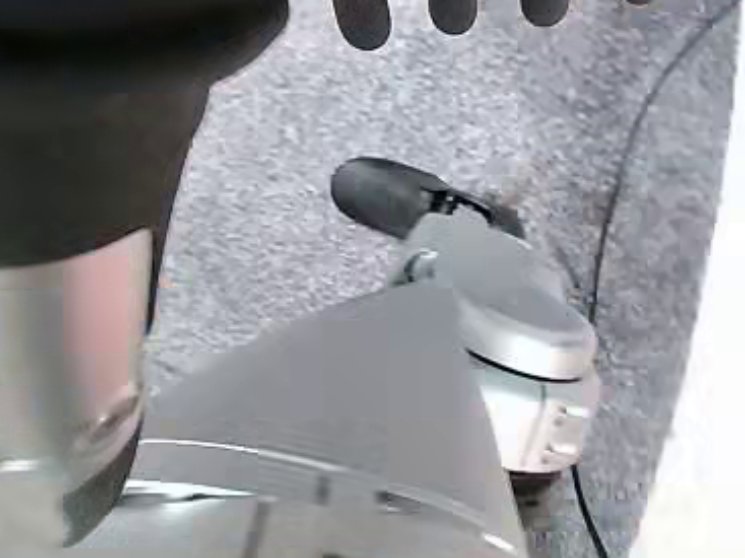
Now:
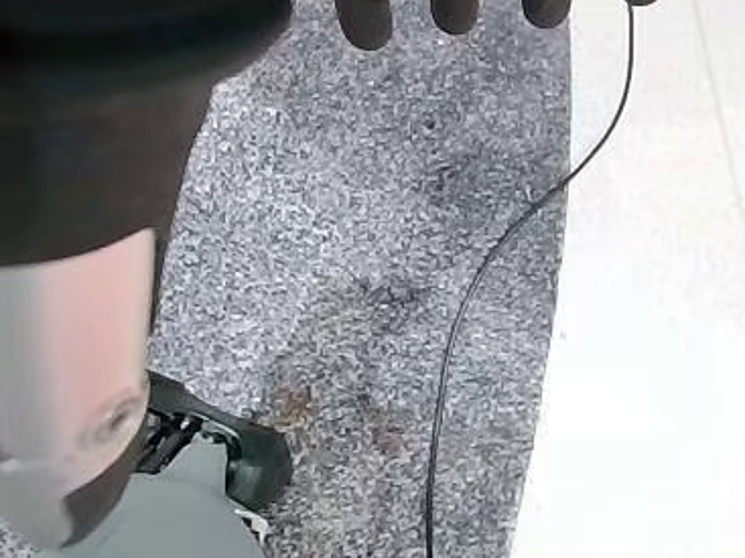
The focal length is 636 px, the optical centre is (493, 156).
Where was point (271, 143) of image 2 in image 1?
out of view
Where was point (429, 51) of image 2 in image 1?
out of view
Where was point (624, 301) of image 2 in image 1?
out of view
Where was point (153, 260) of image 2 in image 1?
on the gripper
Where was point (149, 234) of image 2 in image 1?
on the gripper
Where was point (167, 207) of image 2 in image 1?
on the gripper
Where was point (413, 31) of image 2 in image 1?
out of view
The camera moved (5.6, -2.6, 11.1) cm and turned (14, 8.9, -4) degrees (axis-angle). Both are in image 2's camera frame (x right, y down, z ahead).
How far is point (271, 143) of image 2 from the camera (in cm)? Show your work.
In image 1: out of view, so can't triangulate
Depth by eye ≈ 58.6 cm
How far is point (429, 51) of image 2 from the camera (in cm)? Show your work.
In image 1: out of view, so can't triangulate
Depth by eye ≈ 66.3 cm
